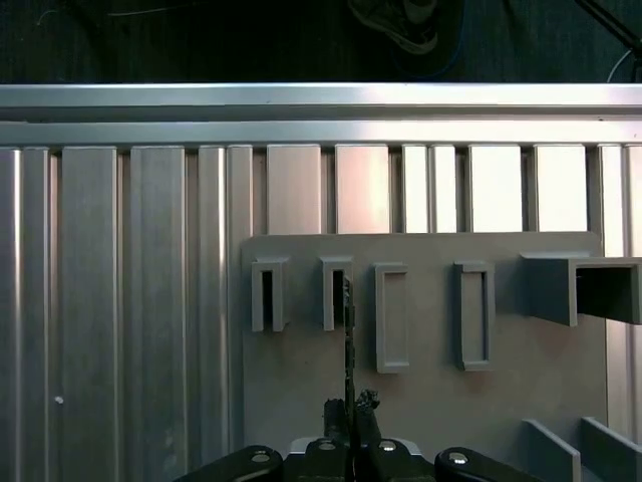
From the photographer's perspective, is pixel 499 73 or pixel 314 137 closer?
pixel 314 137

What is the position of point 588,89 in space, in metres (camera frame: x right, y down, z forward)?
(0.161, -0.094, 0.236)

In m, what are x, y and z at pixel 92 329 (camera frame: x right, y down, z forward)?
(-0.129, 0.048, 0.225)

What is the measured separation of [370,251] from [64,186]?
0.586ft

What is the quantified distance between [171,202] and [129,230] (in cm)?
2.9

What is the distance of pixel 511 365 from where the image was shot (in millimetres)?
228

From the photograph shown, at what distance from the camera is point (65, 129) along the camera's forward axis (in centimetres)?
22.6

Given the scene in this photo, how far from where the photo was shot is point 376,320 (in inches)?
8.46

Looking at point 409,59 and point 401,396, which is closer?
point 401,396

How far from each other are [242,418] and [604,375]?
0.21 metres

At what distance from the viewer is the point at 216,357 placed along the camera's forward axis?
0.745 ft

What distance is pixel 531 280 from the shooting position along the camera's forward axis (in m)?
0.22

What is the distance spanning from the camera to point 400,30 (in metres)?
1.02

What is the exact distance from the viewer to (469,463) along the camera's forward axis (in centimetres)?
10.5

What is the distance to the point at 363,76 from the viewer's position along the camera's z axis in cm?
101.3

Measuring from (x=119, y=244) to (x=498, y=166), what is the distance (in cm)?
22.5

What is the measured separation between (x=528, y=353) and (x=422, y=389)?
6.5cm

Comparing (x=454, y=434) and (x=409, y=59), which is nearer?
(x=454, y=434)

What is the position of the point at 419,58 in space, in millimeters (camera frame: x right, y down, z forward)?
(259, -484, 1021)

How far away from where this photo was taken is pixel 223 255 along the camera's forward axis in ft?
0.74

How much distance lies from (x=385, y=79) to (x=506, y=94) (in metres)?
0.85
